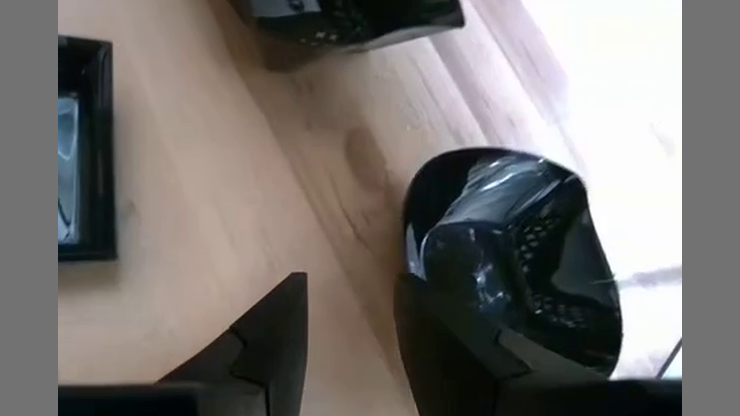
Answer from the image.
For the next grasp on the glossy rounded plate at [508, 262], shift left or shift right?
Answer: right
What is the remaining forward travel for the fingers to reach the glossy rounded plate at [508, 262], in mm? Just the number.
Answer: 49
